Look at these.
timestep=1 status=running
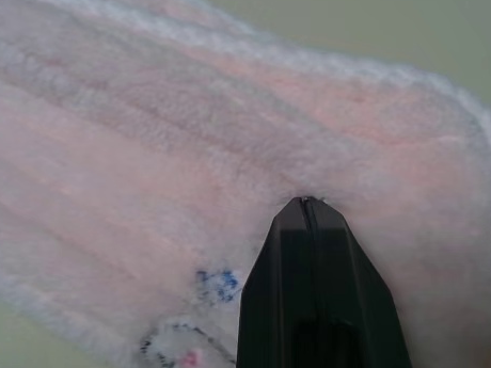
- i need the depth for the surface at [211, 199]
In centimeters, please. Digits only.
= 18.6
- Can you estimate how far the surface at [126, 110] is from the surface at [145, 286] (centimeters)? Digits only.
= 8.0
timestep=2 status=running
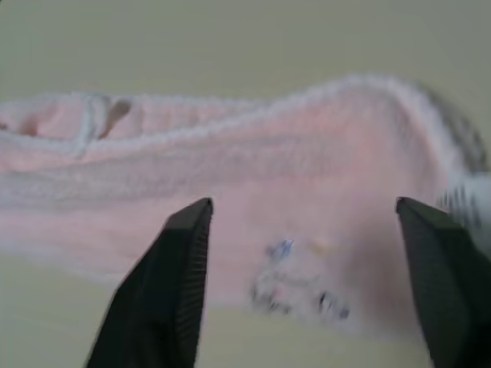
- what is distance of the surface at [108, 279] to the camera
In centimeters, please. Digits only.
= 26.3
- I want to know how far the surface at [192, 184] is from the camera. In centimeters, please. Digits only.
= 24.3
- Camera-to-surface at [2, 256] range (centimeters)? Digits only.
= 30.4
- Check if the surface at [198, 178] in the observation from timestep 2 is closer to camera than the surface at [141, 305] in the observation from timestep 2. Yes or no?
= no
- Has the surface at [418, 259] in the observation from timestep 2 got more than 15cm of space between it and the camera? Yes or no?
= no
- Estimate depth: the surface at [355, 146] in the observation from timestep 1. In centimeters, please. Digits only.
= 18.0
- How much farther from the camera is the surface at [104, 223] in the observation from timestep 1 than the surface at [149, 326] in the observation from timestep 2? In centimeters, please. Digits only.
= 11.6
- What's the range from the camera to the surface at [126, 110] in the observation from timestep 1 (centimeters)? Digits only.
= 19.7
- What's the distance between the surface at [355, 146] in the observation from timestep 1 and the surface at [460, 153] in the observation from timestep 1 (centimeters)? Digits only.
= 4.4
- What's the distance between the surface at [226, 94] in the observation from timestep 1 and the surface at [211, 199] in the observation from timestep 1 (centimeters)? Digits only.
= 4.9
